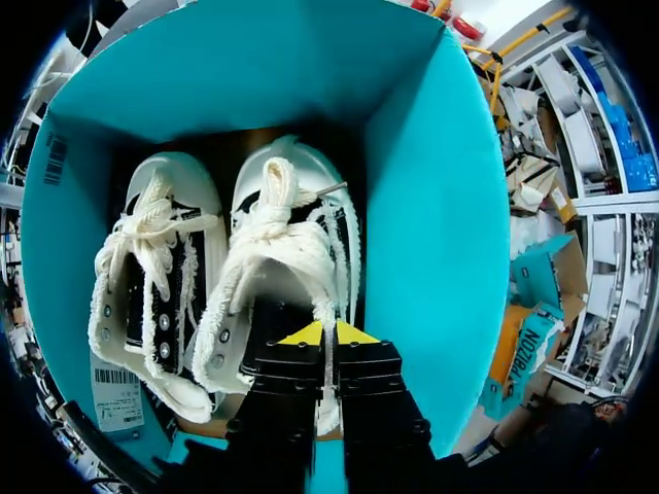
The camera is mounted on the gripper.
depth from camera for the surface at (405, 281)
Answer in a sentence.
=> The camera sees the surface at (405, 281) at a depth of 13.7 cm.
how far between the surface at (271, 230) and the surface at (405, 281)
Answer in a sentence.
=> The distance from the surface at (271, 230) to the surface at (405, 281) is 9.1 cm.
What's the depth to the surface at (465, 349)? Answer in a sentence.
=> The surface at (465, 349) has a depth from the camera of 7.7 cm.
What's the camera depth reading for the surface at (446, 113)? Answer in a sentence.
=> The picture puts the surface at (446, 113) at a depth of 8.1 cm.
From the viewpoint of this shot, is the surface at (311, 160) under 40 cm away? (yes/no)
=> yes
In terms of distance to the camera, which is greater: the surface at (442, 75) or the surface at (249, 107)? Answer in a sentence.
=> Of the surface at (442, 75) and the surface at (249, 107), the more distant from the viewpoint is the surface at (249, 107).
